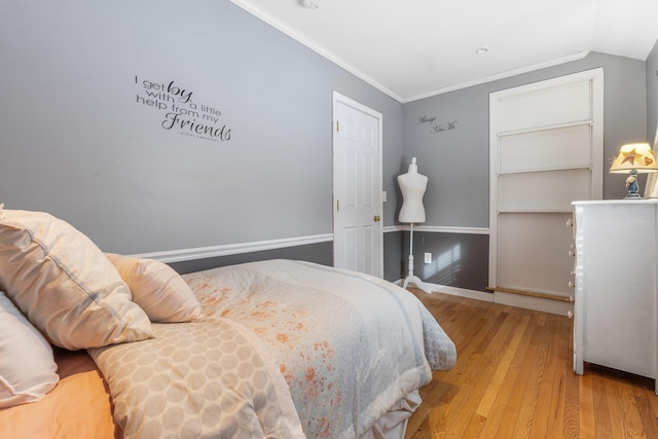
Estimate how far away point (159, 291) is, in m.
0.866
